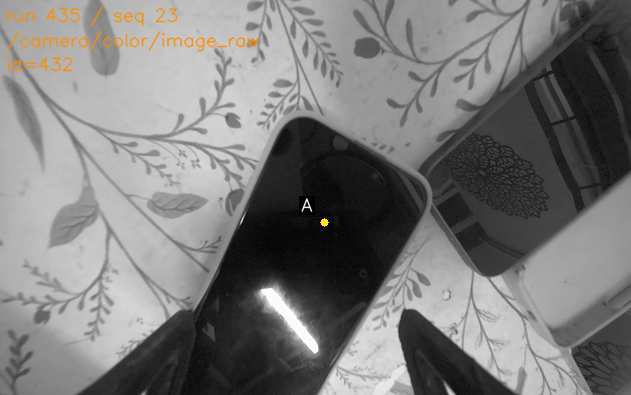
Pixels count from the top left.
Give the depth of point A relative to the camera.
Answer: 0.09 m
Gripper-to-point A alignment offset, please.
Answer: 0.01 m to the right, 0.04 m up
